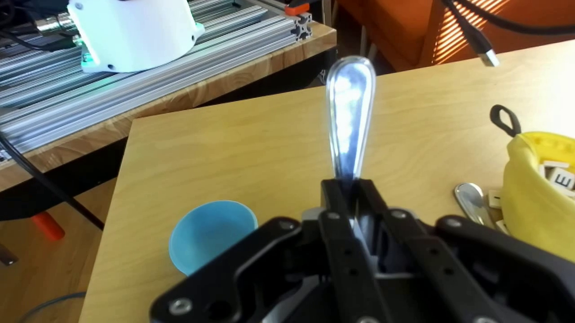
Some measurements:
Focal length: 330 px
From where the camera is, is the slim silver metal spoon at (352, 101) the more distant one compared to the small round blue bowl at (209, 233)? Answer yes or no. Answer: No
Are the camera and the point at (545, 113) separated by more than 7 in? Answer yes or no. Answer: Yes
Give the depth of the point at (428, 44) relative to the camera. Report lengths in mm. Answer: I'd say 1175 mm.
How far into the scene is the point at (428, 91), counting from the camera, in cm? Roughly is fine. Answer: 44 cm.
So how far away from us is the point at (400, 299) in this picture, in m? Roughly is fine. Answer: It's 0.09 m away.
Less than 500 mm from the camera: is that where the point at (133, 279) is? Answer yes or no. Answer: Yes
